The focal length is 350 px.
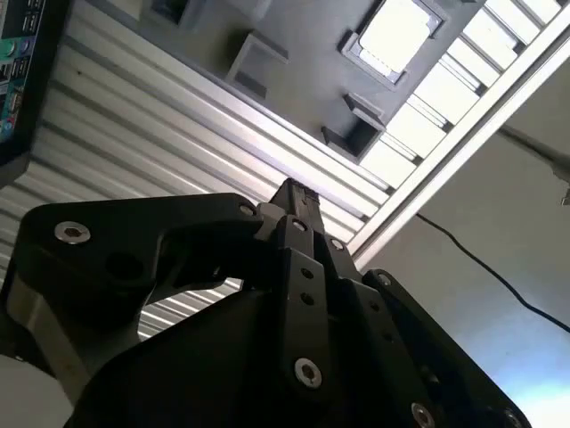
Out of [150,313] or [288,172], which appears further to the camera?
[150,313]

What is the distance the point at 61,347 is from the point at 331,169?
302 millimetres

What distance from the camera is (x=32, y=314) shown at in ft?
0.226

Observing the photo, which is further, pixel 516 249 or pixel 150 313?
pixel 516 249

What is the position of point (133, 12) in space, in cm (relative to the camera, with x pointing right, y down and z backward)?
(-11.8, -15.6, -27.1)

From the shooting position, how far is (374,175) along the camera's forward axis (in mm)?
349

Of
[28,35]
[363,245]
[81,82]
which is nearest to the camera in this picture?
[28,35]

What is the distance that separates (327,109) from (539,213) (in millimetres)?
1351

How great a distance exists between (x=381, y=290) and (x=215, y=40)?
248 mm

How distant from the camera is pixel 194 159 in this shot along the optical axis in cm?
33.7

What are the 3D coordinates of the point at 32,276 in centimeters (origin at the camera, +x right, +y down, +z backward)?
(-4.8, 1.2, -6.6)

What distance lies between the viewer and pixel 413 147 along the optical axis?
334 mm

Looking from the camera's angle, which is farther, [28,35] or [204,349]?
[28,35]

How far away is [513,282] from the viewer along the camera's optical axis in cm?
147.5

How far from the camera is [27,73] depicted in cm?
27.1

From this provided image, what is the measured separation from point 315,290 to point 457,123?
0.986 feet

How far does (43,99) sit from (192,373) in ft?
1.045

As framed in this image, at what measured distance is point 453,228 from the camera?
1.320 metres

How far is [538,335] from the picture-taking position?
1.635m

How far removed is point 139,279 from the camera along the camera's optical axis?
2.72 inches

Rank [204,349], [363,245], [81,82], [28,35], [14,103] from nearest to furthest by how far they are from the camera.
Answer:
[204,349], [28,35], [14,103], [81,82], [363,245]

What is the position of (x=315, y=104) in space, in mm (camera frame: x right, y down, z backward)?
(27, -94, -305)

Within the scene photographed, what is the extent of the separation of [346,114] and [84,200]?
28.0 centimetres
